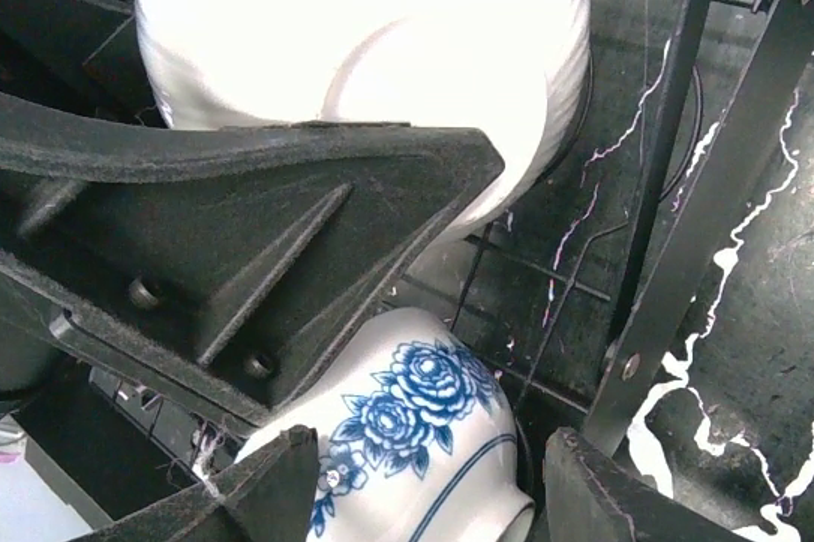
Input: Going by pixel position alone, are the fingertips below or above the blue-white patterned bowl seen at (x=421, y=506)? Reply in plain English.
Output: In the image, the fingertips are above the blue-white patterned bowl seen at (x=421, y=506).
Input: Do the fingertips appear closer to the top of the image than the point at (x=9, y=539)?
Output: Yes.
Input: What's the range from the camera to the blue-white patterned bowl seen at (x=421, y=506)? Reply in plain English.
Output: The distance from the camera to the blue-white patterned bowl seen at (x=421, y=506) is 148 millimetres.
